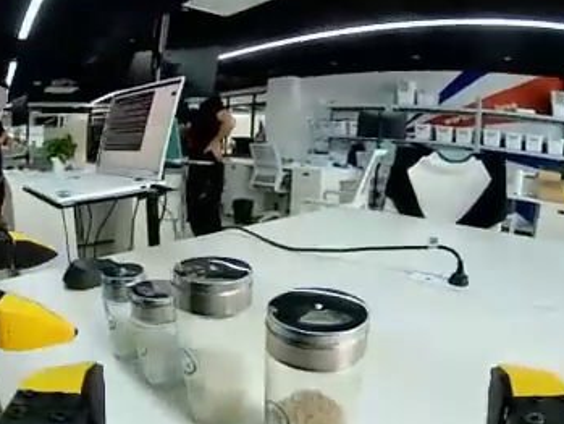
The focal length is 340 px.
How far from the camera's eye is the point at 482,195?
1076 mm

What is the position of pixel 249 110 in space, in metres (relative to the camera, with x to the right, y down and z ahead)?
(-0.619, -1.908, 6.229)

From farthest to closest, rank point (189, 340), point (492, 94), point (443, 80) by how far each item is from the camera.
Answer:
1. point (443, 80)
2. point (492, 94)
3. point (189, 340)

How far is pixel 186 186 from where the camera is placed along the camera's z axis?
2.48 meters

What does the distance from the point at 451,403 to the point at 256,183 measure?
3927 millimetres

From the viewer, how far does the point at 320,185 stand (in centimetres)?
350.1

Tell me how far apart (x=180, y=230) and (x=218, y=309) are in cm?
216.8

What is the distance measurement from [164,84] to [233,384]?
0.73 meters

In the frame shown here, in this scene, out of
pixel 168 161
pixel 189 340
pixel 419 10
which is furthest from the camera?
pixel 419 10

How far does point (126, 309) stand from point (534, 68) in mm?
5711

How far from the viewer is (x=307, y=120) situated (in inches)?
238.93

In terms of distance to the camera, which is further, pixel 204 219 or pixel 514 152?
pixel 514 152

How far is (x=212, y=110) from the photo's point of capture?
2.28 m

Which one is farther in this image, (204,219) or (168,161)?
(204,219)

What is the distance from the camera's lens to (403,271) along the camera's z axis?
1.940 ft

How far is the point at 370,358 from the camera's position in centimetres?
32.1

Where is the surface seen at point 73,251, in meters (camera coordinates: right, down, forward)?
(-1.258, 0.232, 1.768)

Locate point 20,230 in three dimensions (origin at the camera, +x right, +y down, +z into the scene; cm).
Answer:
(-154.2, 10.1, 156.8)

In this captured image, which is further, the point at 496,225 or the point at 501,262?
the point at 496,225

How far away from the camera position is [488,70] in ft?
14.13

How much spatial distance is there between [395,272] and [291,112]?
5.70 m

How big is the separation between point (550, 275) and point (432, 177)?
71.3cm

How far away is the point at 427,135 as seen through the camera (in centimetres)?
494.9
